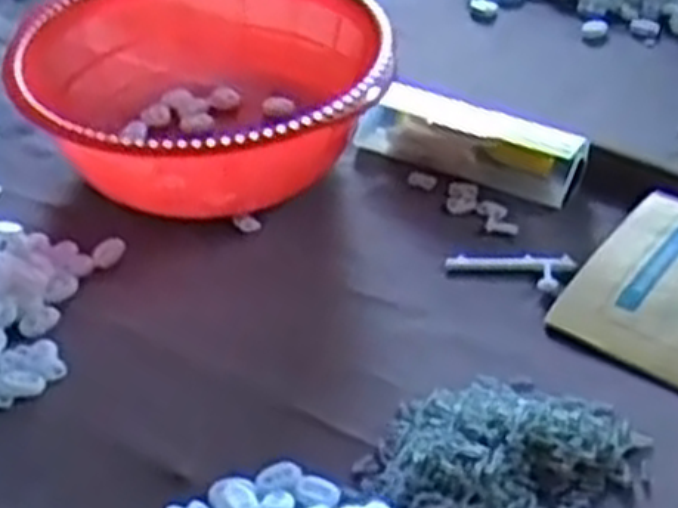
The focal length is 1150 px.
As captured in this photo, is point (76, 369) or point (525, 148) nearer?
point (76, 369)

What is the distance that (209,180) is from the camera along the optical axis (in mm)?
717

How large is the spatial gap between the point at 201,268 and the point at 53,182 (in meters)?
0.138

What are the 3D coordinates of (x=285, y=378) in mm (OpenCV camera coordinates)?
(-29, 68, 634)

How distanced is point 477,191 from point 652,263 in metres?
0.137

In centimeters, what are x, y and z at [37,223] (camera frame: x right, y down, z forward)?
(-19.0, -1.9, 74.7)

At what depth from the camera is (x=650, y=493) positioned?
1.822 ft

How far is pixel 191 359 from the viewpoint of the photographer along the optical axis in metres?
0.650

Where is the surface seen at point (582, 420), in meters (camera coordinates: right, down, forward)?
(0.124, 0.085, 0.584)

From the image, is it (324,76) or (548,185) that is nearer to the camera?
(548,185)

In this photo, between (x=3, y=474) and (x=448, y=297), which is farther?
(x=448, y=297)

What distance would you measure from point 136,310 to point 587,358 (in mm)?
259

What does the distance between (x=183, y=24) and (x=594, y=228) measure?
352 mm

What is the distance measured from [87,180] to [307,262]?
151mm

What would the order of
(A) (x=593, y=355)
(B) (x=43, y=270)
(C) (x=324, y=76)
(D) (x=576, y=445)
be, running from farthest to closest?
(C) (x=324, y=76) > (B) (x=43, y=270) > (A) (x=593, y=355) > (D) (x=576, y=445)

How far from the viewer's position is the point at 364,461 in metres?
0.576

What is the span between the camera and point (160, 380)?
2.103ft

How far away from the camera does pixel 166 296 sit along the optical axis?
2.258ft

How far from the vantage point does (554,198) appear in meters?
0.746

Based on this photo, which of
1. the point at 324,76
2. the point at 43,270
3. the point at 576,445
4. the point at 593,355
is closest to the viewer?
the point at 576,445

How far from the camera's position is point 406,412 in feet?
1.971

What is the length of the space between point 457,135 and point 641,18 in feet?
0.793

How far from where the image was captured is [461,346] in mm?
638
